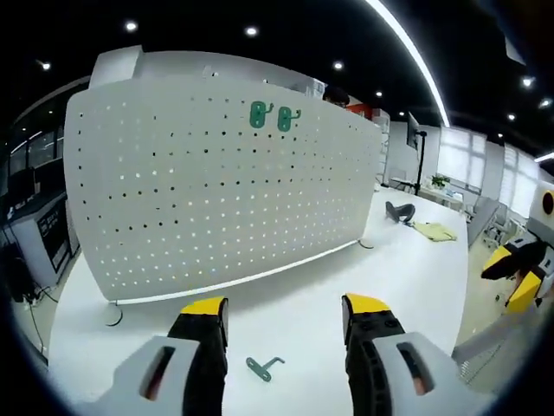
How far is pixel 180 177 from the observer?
22.7 centimetres

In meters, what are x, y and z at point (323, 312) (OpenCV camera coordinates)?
(0.075, 0.180, 0.289)

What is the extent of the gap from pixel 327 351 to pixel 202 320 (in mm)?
230

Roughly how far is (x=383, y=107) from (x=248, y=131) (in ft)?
18.178

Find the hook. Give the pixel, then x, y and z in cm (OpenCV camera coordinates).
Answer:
[262,367], at (-2.3, 19.3, 16.6)

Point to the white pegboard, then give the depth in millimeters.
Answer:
(216,191), 265 millimeters

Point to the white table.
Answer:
[415,277]

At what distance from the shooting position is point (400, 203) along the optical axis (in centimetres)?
113.0

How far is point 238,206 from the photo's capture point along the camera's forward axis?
0.966 ft

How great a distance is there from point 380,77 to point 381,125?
148.7cm

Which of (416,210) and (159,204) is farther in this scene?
(416,210)

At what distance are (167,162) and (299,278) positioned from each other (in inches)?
13.23

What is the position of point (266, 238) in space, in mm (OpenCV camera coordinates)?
(-29, 50, 348)

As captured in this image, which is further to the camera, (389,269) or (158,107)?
(389,269)

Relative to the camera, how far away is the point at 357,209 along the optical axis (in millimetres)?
492

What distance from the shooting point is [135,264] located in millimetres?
220

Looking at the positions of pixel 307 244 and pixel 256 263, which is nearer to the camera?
pixel 256 263

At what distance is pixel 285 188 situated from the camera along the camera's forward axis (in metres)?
0.332

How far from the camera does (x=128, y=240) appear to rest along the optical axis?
0.205m

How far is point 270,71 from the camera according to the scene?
8.075ft
